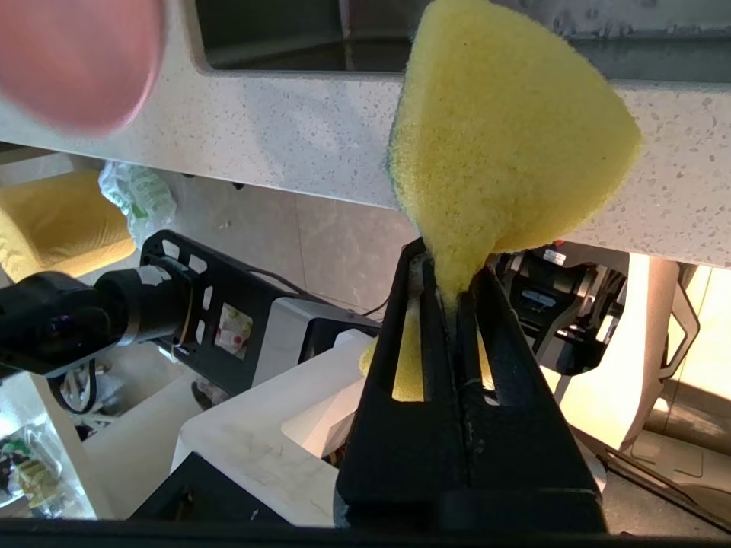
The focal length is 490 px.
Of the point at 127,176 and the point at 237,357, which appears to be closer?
the point at 237,357

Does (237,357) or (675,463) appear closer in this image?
(237,357)

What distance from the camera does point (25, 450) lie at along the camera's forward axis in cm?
140.2

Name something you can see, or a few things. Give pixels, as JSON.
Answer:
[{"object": "squeezed sponge", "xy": [501, 144]}]

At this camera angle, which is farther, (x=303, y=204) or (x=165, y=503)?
(x=303, y=204)

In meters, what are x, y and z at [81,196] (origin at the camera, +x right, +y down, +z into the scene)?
(-1.119, -0.305, 2.004)

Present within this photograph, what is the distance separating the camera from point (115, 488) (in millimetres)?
1569

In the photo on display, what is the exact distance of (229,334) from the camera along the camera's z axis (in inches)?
23.08

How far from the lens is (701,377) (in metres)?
1.101

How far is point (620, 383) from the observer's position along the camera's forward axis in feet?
3.259

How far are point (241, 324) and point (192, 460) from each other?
0.298 meters

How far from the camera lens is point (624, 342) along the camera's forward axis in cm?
95.8

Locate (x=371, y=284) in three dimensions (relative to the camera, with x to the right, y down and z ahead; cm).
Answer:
(2.1, 3.4, 159.9)

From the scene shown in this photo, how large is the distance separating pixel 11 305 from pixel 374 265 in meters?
1.167

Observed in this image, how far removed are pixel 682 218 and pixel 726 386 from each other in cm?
105.1

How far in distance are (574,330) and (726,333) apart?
0.341 meters

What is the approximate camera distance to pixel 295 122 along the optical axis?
42.5 cm

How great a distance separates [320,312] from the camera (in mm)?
526
